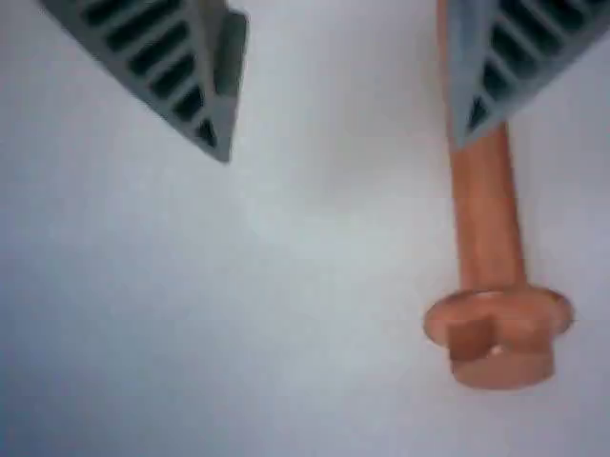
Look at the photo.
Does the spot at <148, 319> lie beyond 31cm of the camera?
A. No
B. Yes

A. No

